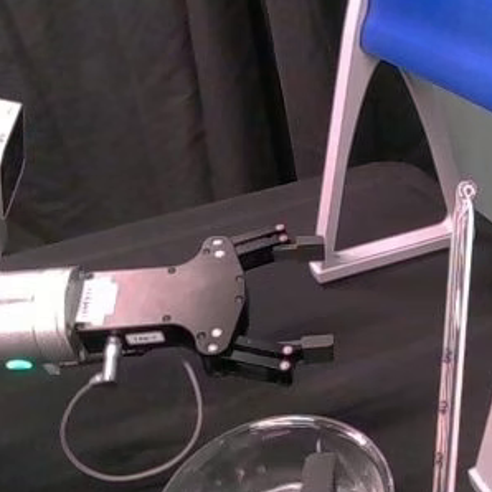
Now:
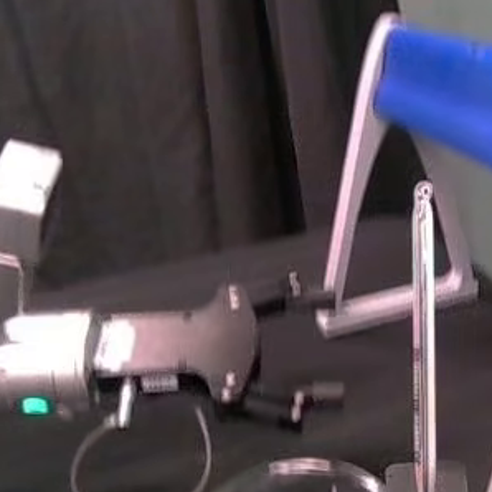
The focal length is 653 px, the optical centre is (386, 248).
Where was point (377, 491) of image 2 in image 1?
[363, 444]
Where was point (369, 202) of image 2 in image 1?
[358, 145]
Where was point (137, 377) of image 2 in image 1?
[122, 332]
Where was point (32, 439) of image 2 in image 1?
[22, 396]
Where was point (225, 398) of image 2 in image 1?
[212, 352]
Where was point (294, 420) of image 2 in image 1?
[284, 372]
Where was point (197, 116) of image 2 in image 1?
[184, 62]
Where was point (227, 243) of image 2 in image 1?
[219, 192]
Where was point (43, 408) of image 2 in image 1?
[28, 365]
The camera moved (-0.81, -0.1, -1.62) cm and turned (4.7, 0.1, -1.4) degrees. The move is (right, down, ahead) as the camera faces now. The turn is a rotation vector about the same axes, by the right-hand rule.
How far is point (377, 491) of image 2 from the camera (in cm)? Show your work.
In image 1: (363, 444)
Lens distortion: small
With the camera's turn undone = (363, 444) rotated by (-4.7, -0.1, 1.4) degrees = (356, 503)
Shift in x = 356 − 377 = -21 px
Pixels from centre = 356 − 386 = -30 px
Depth = (focal length × move right − pixels from centre × move ahead) ÷ shift = (653 × (-0.81) − (-30) × (-1.62)) ÷ (-21) = (-528.93 − 48.6) ÷ (-21) = -577.53 ÷ (-21) = 27.5 cm
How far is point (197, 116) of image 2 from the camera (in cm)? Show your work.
In image 1: (184, 62)
Lens distortion: small
With the camera's turn undone = (184, 62) rotated by (-4.7, -0.1, 1.4) degrees = (191, 114)
Shift in x = 191 − 197 = -6 px, too small to triangulate
Depth by eye ≈ 113.4 cm
